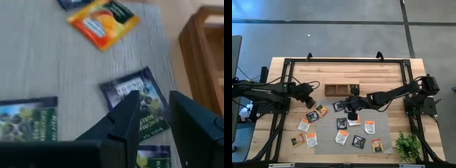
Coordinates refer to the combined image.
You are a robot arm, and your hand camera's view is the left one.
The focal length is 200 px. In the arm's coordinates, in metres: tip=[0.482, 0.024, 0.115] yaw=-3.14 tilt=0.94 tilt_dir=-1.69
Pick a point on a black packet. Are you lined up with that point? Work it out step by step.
Black packet: pixel (151, 101)
Spot straight below the gripper: (131, 143)
Gap right in the picture: about 0.021 m
Gap up in the picture: about 0.045 m
Picture right, in the arm's axes = (cos(yaw), sin(yaw)) = (cos(-3.14), sin(-3.14)) = (-1.000, -0.002)
Picture up, in the arm's axes = (-sin(yaw), cos(yaw)) = (0.002, -1.000)
Move = gap right * picture right + gap up * picture up = 0.021 * (-1.000, -0.002) + 0.045 * (0.002, -1.000) = (-0.021, -0.045) m
Goal = tip + move = (0.482, 0.024) + (-0.021, -0.045) = (0.461, -0.021) m
Distance to move = sqrt((-0.021)^2 + (-0.045)^2) = 0.050 m
Lined up (within 0.02 m)? 0.050 >= 0.02, so no
